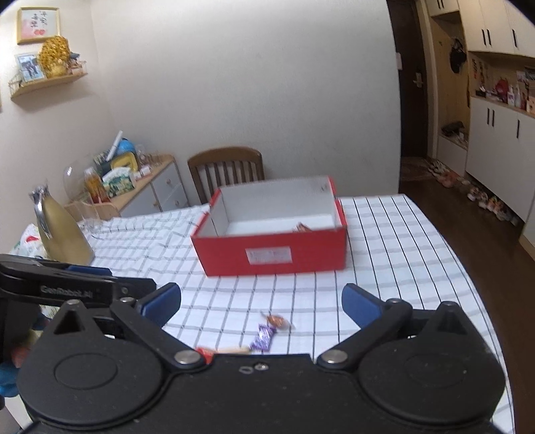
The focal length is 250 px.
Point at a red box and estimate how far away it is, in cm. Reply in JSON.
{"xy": [273, 255], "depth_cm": 44.1}
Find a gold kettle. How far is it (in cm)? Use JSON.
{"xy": [62, 230], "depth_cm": 52.8}
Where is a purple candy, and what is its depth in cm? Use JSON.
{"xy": [263, 338], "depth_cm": 35.4}
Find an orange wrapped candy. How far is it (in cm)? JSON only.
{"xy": [277, 321], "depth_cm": 36.7}
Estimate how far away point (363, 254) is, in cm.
47.5
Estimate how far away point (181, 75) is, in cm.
106.3
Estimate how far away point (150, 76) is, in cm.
106.3
